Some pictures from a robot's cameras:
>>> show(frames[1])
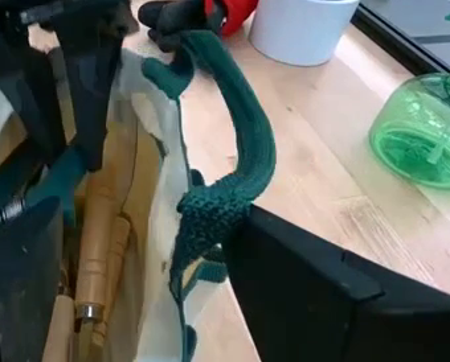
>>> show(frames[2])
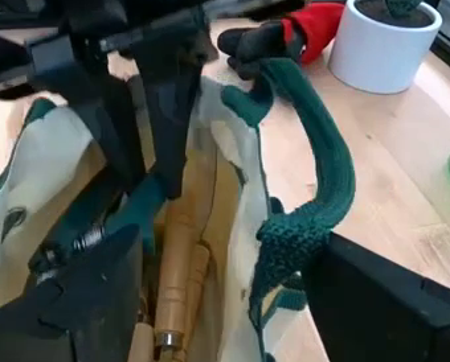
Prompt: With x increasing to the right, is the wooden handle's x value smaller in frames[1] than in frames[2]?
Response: yes

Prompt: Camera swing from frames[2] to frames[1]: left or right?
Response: right

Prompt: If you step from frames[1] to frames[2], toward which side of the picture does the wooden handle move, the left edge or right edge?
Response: right edge

